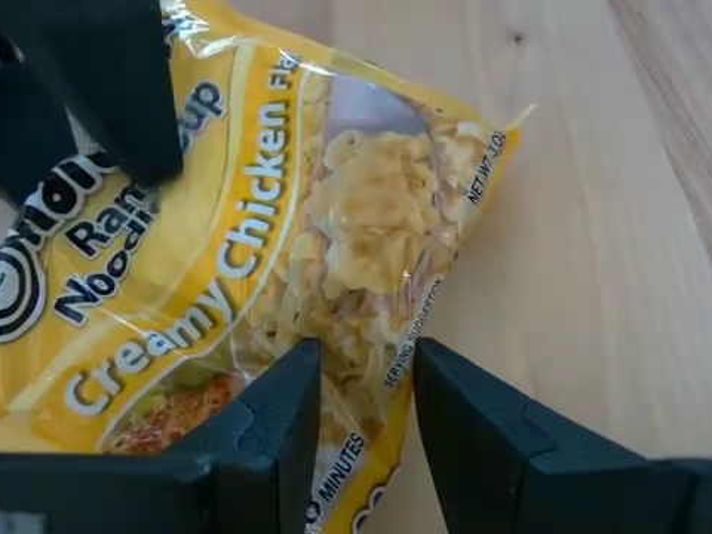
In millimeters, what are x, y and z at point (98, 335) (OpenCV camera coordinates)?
(-61, 16, 109)

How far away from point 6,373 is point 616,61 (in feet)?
0.644

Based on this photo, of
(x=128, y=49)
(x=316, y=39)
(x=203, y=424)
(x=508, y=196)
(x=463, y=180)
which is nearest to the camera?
(x=203, y=424)

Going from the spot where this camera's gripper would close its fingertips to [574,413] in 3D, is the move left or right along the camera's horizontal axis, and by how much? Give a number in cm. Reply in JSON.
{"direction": "right", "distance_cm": 5.1}

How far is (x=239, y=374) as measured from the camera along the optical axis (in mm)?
109

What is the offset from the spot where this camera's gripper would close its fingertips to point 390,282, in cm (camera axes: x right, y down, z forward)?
(0.6, -1.7, -0.1)

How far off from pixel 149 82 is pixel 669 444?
0.469 ft

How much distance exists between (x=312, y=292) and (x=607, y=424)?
0.253ft

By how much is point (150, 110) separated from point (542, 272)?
0.108 m

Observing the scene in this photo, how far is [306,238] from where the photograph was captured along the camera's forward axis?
0.110m

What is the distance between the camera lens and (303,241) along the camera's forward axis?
11.0cm

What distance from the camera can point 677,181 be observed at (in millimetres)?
140

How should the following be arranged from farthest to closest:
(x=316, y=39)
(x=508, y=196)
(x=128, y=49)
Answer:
(x=316, y=39)
(x=508, y=196)
(x=128, y=49)

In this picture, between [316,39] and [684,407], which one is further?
[316,39]

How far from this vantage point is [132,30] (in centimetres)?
9.7

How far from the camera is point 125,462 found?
1.34 inches

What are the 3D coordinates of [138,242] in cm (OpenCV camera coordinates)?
(-5.4, -0.6, 11.5)

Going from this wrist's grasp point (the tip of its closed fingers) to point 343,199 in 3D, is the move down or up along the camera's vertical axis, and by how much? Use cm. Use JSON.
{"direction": "up", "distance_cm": 3.6}

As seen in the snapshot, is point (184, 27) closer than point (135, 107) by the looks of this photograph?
No

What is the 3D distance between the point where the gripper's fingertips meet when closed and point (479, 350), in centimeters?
3.7

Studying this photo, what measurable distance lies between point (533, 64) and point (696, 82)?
4.7 centimetres

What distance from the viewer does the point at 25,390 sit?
10.4 centimetres

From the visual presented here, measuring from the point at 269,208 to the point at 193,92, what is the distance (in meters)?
0.036

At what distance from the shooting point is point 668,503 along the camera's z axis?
0.128ft

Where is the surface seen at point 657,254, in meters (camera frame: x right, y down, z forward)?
(0.080, -0.003, 0.133)

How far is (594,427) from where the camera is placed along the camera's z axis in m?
0.118
